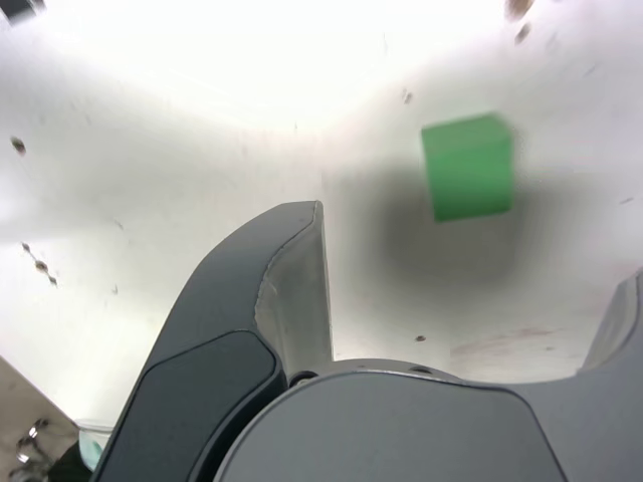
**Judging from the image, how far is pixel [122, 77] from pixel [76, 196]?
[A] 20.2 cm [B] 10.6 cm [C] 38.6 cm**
B

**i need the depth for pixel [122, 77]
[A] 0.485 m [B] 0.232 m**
B

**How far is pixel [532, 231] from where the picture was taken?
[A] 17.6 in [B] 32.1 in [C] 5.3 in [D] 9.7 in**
D

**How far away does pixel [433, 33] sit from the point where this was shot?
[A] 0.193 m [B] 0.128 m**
A

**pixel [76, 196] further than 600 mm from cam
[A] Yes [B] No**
B

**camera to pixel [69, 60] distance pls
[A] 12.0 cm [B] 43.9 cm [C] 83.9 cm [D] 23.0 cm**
D

